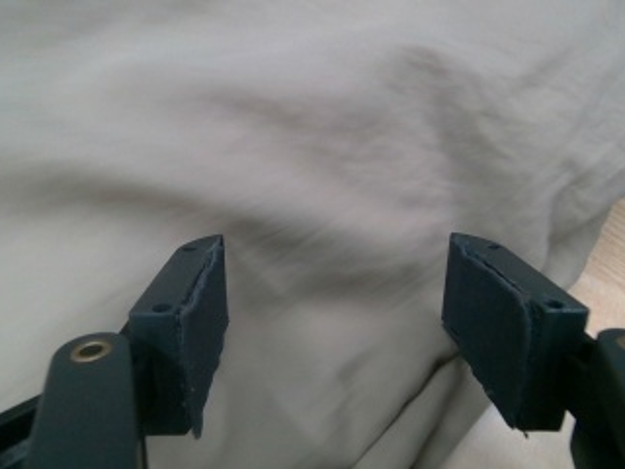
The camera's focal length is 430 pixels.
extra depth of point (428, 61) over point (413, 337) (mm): 59
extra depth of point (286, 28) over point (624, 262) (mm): 34
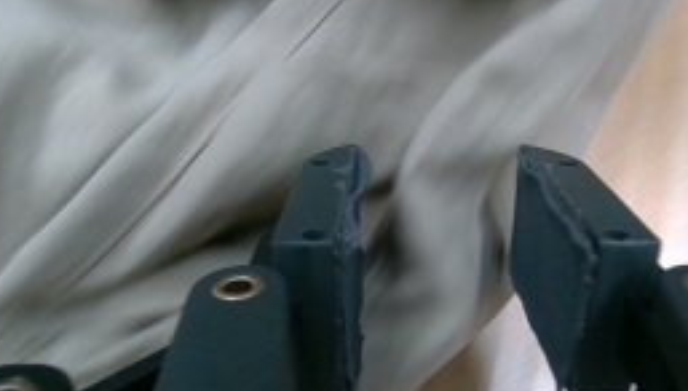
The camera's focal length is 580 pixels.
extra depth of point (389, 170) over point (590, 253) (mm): 56
